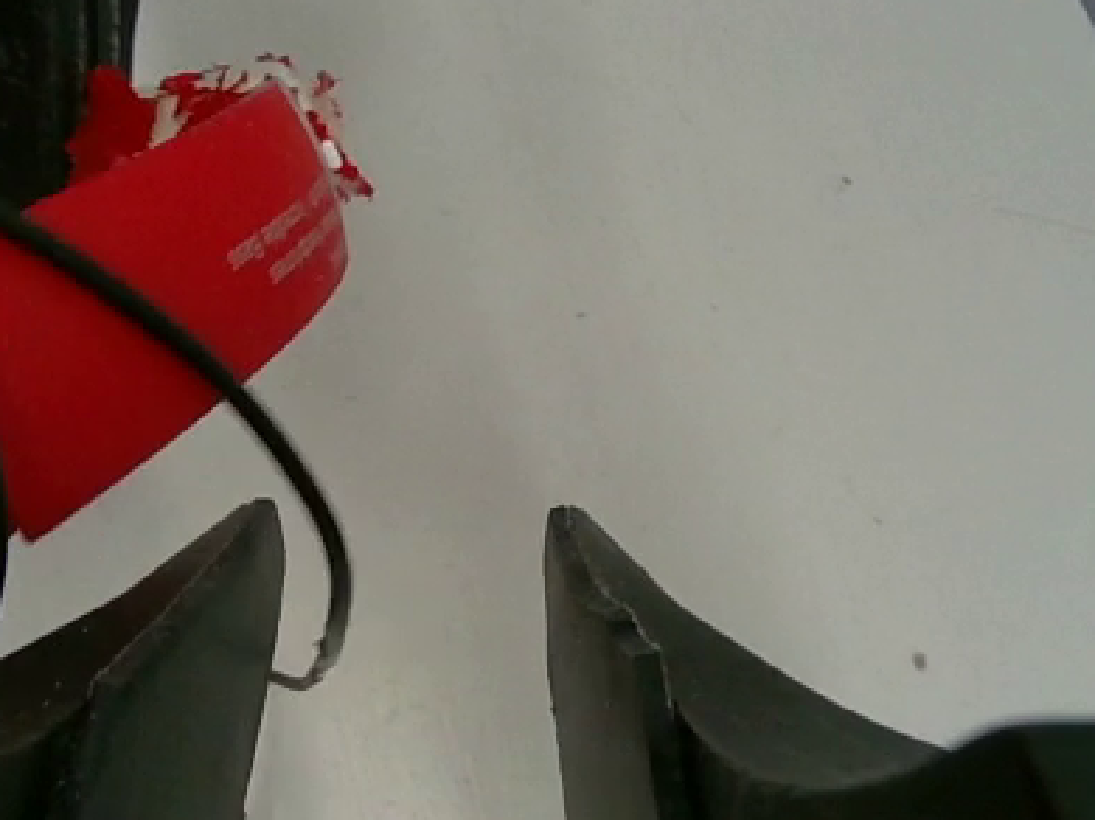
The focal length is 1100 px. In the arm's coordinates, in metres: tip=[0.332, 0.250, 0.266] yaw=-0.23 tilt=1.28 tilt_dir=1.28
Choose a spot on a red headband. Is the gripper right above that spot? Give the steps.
Red headband: at (96, 327)
Where the gripper would land: (309, 726)
Offset right in the image ≈ -0.034 m
Offset up in the image ≈ -0.001 m
Image right, in the arm's axes = (cos(yaw), sin(yaw)) = (cos(-0.23), sin(-0.23)) = (0.974, -0.228)
Image up, in the arm's axes = (-sin(yaw), cos(yaw)) = (0.228, 0.974)
Move = offset right · image right + offset up · image up = -0.034 · (0.974, -0.228) + (-0.001) · (0.228, 0.974) = (-0.033, 0.007) m
Target = tip + move = (0.332, 0.250) + (-0.033, 0.007) = (0.299, 0.257) m
Length of the move = √((-0.033)² + 0.007²) = 0.034 m
Lined up (within 0.02 m)? 0.034 ≥ 0.02, so no
